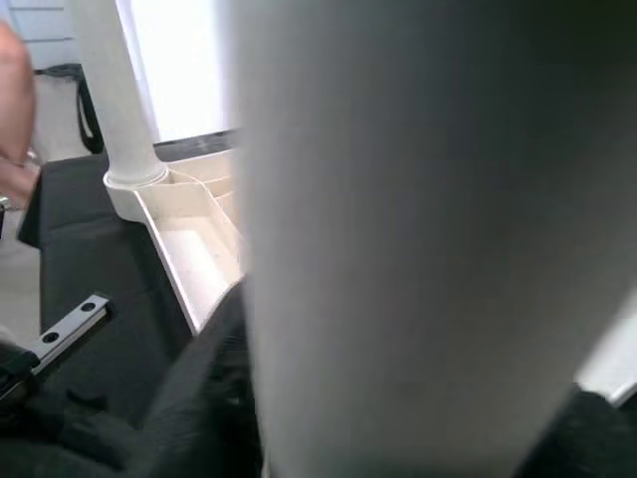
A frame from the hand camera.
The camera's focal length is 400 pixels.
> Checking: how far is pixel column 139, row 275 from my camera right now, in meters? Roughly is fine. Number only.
0.33
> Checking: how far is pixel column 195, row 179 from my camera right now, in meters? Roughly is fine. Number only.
0.40
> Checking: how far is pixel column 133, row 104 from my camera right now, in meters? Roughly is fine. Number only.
0.35
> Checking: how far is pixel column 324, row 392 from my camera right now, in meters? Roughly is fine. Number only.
0.06
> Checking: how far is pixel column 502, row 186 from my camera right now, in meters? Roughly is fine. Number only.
0.04
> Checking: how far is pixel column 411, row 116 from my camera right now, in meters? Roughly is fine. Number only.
0.04
